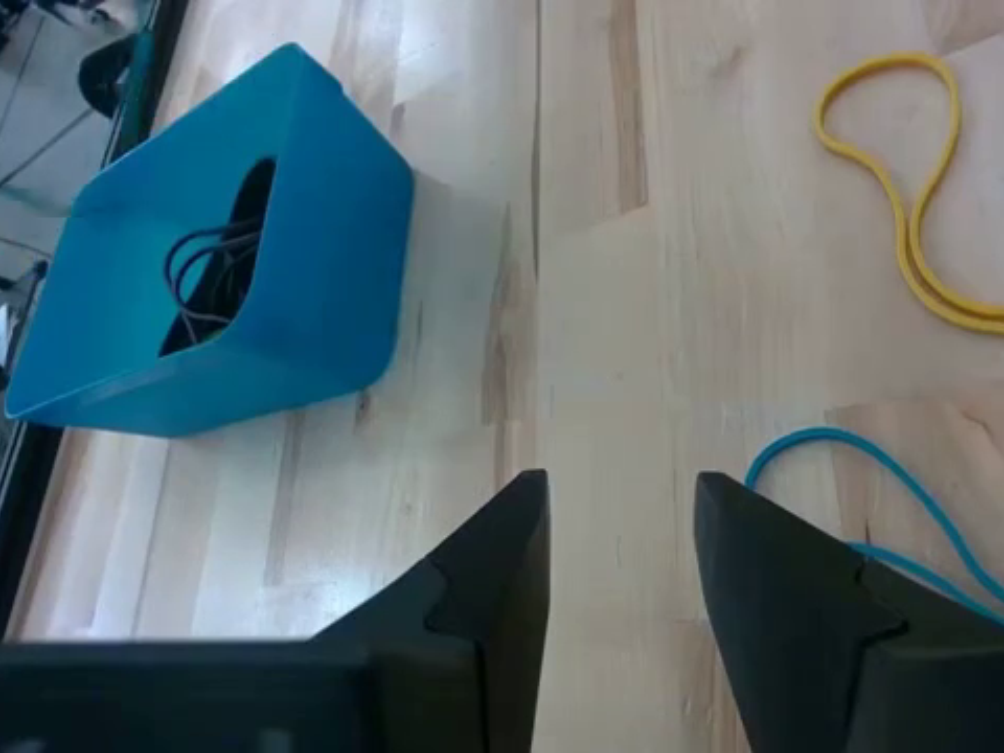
> What's the z-distance of the blue bin from the camera?
Approx. 232mm.
> 400mm wide hole, the blue bin pass or not
Yes.
